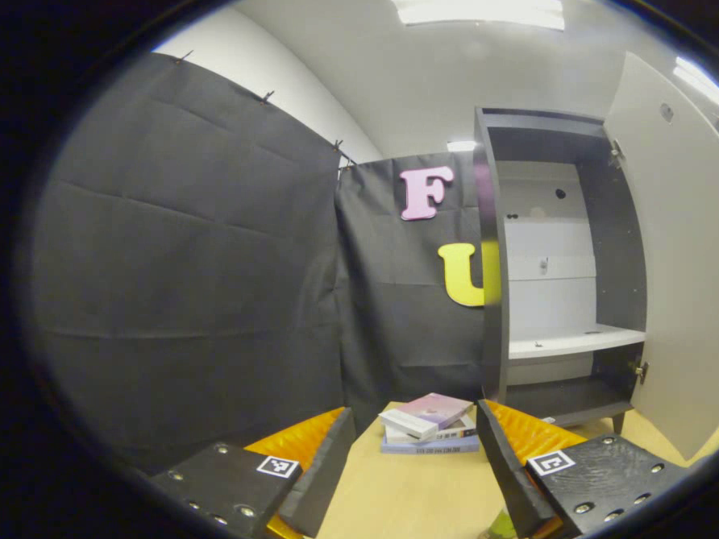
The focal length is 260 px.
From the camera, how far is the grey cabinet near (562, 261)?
About 2.0 feet.

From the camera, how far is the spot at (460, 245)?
About 3.7 feet.

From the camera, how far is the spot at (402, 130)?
About 9.3 feet.

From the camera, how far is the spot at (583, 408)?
About 1.1 feet.

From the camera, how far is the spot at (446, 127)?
About 8.6 feet.

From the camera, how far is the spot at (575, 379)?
About 1.7 feet.

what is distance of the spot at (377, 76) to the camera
About 6.2 feet.

